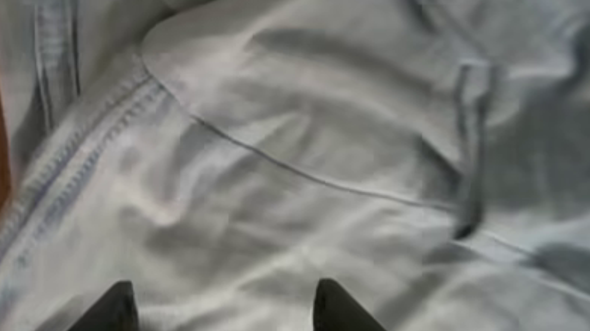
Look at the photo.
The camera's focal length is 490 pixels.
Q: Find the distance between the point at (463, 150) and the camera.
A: 179 mm
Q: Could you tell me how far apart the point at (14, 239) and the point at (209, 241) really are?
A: 57 mm
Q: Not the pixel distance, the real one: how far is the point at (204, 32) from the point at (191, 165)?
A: 40 mm
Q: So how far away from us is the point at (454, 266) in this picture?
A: 192 mm
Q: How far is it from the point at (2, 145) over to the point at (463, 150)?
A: 149 mm
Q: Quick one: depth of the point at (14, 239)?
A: 130 mm
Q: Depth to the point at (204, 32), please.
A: 133 mm
